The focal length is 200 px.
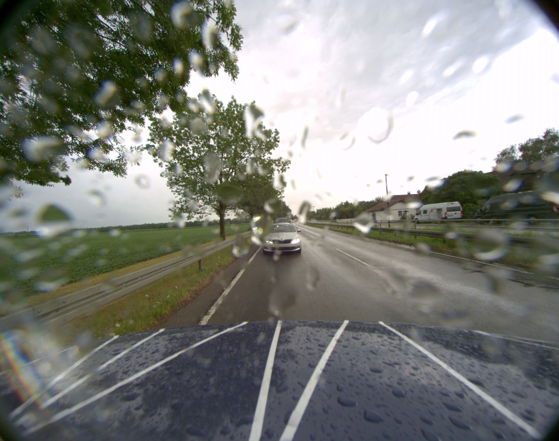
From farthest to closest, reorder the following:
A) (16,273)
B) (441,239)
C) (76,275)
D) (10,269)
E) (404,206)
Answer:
1. (404,206)
2. (10,269)
3. (16,273)
4. (76,275)
5. (441,239)

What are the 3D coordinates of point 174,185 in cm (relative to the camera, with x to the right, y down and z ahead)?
(-949, -336, 1749)

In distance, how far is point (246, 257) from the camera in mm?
8973

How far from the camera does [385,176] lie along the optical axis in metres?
17.7

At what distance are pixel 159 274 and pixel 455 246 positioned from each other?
10.8m

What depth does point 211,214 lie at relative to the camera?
946 inches

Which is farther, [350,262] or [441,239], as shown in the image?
[441,239]

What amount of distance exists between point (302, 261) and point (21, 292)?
41.8 feet

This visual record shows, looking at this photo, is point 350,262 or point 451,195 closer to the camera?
point 350,262

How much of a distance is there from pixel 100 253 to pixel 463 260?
28.1 meters

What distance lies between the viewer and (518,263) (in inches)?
232

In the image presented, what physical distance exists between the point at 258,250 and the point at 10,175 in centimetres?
865

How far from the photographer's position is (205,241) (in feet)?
96.1

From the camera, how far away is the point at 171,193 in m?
18.4

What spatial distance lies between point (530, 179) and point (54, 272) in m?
50.8

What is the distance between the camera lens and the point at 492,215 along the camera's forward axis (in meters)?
18.6

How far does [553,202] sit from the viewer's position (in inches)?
577

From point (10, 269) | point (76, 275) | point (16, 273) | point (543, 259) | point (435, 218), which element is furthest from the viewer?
point (435, 218)

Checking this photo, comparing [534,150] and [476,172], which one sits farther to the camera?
[534,150]

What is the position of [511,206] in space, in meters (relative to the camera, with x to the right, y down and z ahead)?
(20.23, -1.46, 17.22)

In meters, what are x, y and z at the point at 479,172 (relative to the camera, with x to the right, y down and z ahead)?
(26.77, -6.81, 26.48)

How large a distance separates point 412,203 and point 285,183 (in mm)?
46478

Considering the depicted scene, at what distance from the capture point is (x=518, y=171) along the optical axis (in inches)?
1090
